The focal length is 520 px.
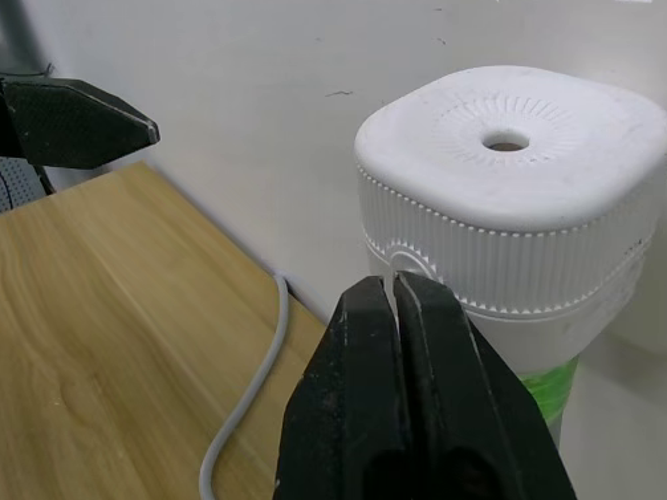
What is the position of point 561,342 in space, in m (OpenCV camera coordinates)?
(0.044, 0.018, 0.099)

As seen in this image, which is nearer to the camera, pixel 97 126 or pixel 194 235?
pixel 97 126

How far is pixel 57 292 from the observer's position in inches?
16.42

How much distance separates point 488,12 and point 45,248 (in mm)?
436

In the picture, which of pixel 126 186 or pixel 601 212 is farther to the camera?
pixel 126 186

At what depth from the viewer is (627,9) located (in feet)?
0.39

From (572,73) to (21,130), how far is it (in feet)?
0.55

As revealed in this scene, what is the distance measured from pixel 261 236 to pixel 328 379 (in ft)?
1.14

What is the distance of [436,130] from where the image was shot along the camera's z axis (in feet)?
0.35

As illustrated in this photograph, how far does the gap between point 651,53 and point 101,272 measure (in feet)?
1.37

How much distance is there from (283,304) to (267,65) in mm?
176

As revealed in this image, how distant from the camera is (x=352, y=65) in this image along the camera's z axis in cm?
23.4

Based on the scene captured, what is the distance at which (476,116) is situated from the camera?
0.362ft

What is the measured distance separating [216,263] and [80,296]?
10.8cm

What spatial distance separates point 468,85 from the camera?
12.0 cm

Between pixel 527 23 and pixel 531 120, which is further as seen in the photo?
pixel 527 23

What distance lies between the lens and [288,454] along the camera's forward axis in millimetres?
61

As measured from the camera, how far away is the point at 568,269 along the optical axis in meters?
0.09

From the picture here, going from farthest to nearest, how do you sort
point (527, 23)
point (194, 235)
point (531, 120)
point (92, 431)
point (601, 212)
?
1. point (194, 235)
2. point (92, 431)
3. point (527, 23)
4. point (531, 120)
5. point (601, 212)

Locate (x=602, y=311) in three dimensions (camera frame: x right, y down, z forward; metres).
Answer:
(0.053, 0.012, 0.102)

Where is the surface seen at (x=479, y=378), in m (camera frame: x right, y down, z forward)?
(0.019, 0.017, 0.067)

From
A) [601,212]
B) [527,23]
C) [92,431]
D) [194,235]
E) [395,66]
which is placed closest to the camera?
[601,212]

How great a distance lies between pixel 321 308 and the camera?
15.20 inches
